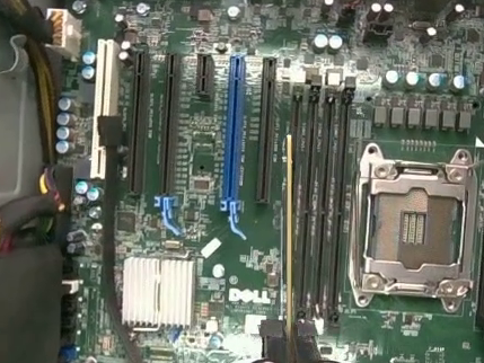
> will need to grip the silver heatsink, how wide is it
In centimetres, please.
4.5 centimeters or so.
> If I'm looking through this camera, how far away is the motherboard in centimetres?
The motherboard sits about 28.2 centimeters away.
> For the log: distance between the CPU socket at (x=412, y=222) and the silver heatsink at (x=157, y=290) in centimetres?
Around 16.4 centimeters, point to point.
